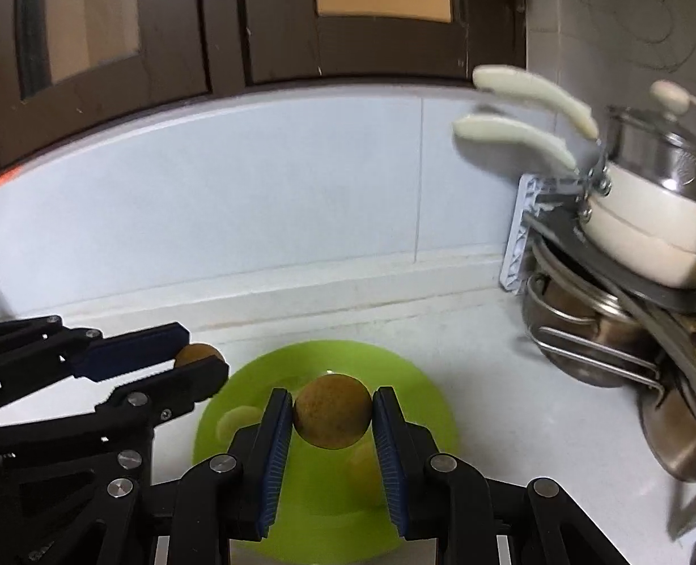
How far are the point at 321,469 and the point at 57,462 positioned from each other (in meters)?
0.225

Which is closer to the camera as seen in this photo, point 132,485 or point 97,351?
point 132,485

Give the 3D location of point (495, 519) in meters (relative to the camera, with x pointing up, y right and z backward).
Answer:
(-0.052, 0.034, -0.060)

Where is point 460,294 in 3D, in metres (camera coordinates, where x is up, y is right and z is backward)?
(-0.015, 0.151, -0.451)

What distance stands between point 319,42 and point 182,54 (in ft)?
0.508

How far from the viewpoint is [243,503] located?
6.4 centimetres

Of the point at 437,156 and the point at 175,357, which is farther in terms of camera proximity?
the point at 437,156

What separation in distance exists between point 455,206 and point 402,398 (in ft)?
0.762

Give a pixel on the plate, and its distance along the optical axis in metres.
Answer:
[417,389], 0.307 metres

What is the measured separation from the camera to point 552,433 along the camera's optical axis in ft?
0.884

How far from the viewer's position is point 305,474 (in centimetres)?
25.1

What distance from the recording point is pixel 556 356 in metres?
0.330

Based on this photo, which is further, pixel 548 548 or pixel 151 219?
pixel 151 219

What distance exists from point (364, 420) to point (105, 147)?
0.356 metres

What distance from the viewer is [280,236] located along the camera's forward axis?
380 millimetres

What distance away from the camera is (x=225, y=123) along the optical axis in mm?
299

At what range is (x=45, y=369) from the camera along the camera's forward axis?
10.1 cm

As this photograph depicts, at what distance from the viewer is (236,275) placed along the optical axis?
39.6 cm
